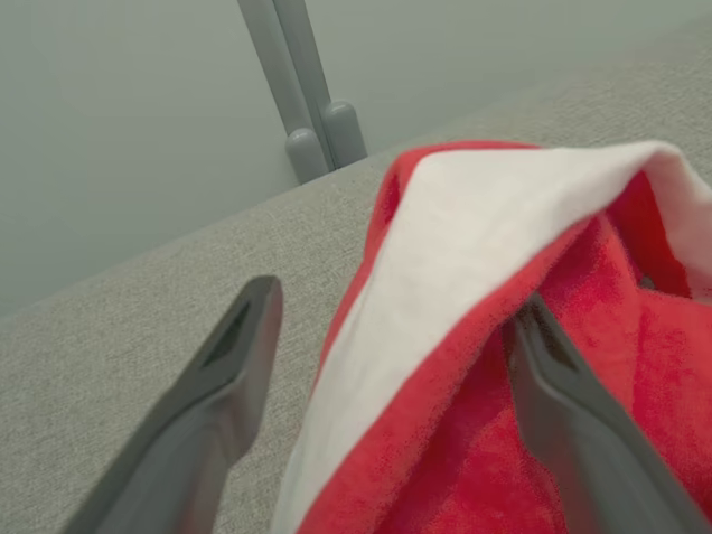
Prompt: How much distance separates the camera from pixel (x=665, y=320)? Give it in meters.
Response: approximately 0.10 meters

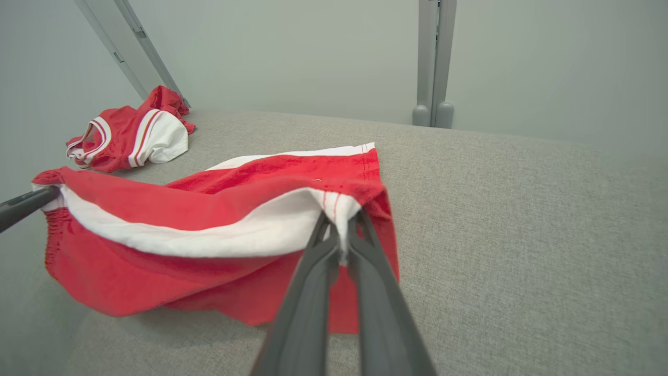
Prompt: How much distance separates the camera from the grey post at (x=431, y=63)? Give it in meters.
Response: approximately 0.56 meters

